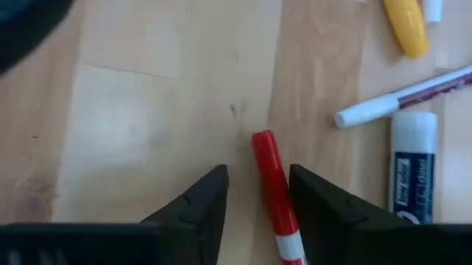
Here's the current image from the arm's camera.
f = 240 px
> Robot, how far up or down in your own frame do you need to shift to line up with the red marker in cm? Round it. Count up as positive.
-2
> does the tool need to go right to center on the red marker
Yes.
